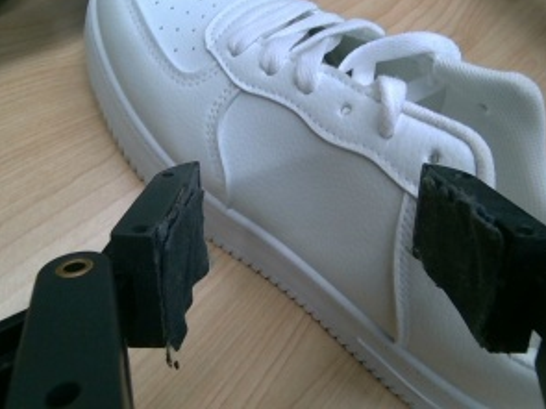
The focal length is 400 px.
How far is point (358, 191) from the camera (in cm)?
13.1
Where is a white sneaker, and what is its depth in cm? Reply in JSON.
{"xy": [265, 89], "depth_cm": 14.3}
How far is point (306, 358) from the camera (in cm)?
17.4
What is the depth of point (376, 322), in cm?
15.1
